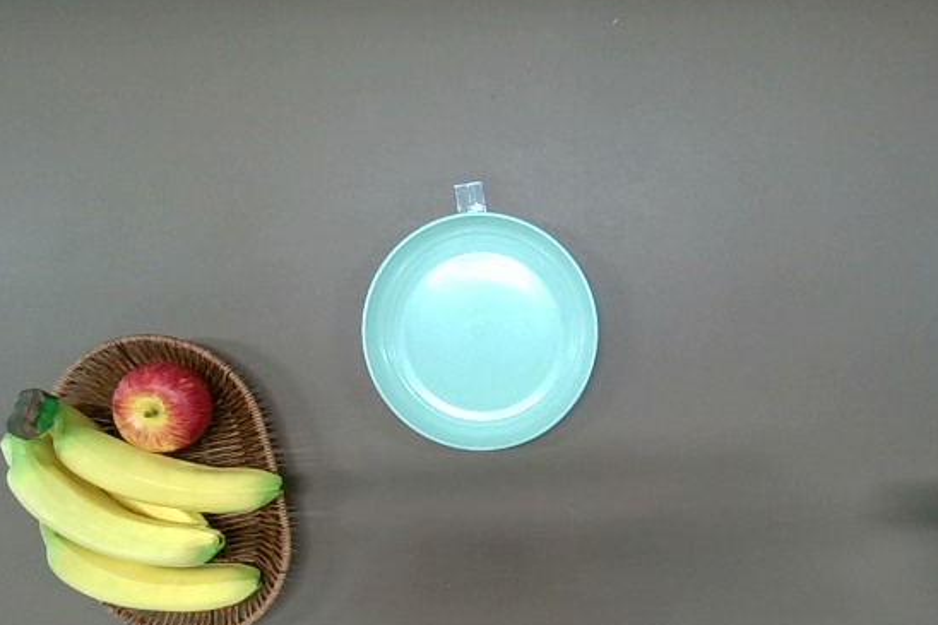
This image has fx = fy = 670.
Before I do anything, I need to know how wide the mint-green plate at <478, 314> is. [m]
0.196
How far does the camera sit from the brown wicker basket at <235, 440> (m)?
0.589
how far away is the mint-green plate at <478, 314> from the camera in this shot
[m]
0.568
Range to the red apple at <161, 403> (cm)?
53.3
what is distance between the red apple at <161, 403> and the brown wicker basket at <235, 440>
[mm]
76
